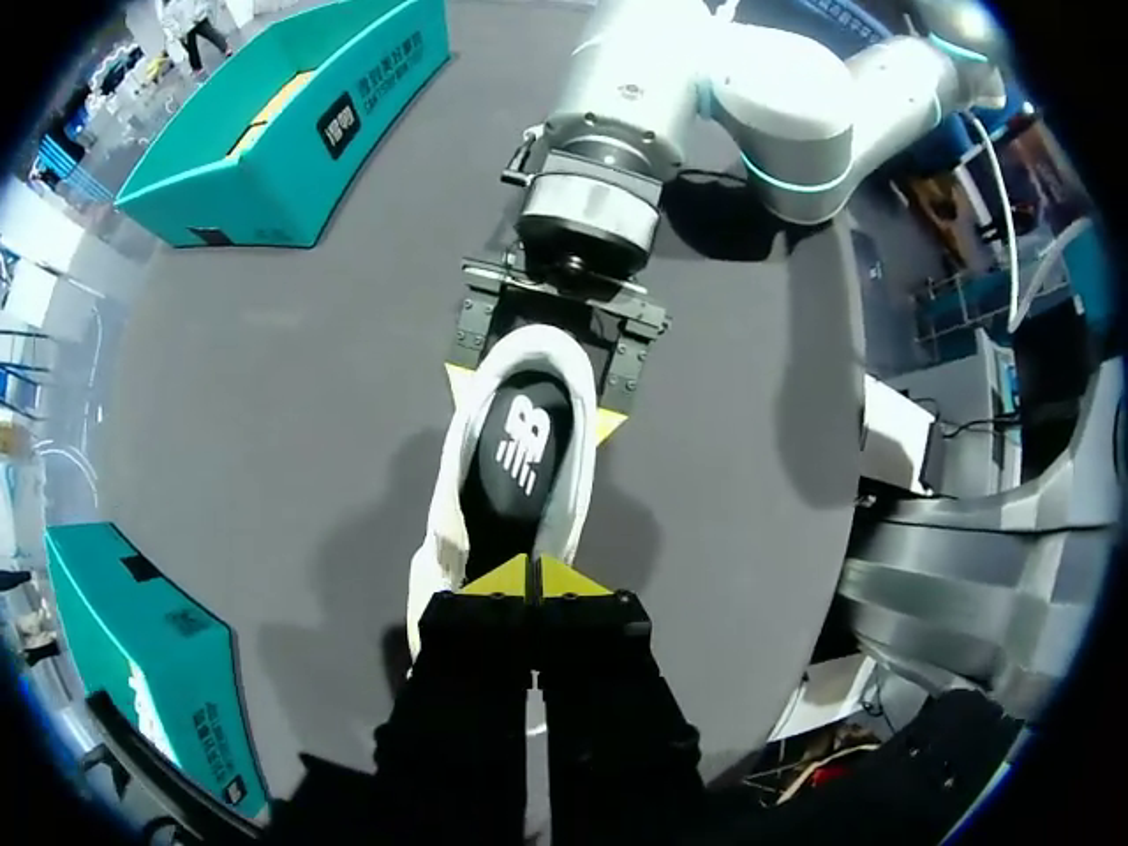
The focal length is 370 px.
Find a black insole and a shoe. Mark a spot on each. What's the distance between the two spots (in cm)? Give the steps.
Black insole: at (526, 432), depth ≈ 24.4 cm
Shoe: at (512, 494), depth ≈ 24.0 cm
Difference in the image plane ≈ 4.1 cm
Depth difference = 24.4 − 24.0 = 0.4 cm
Total distance = √(difference in the image plane² + depth difference²) = √(4.1² + 0.4²) = 4.1 cm
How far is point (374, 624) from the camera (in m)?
0.253
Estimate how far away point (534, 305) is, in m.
0.293
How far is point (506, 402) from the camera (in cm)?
24.5
